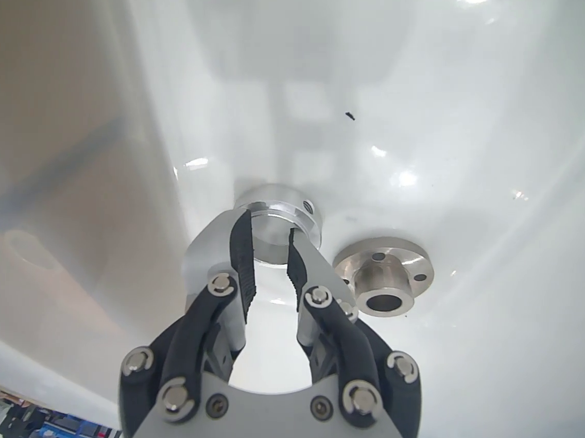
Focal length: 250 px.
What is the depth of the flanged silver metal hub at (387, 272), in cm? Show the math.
Physical size ~ 4.5 cm
Opposite edges: (366, 238), (410, 309)
Size in the image = sqrt((410 - 366)**2 + (309 - 238)**2) = 84 px
Depth = focal length * physical size / size in the image = 250 * 4.5 / 84 = 13.4 cm
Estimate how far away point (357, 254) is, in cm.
13.5
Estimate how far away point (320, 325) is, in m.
0.079
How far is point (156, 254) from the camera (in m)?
0.140
